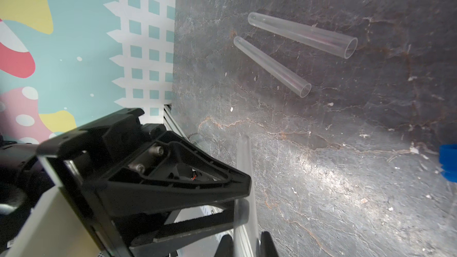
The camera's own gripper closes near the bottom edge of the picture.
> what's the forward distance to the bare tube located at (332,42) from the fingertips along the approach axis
Roughly 124 mm.
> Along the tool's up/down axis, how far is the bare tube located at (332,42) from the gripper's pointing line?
Up 99 mm.
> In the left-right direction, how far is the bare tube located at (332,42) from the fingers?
Right 82 mm.
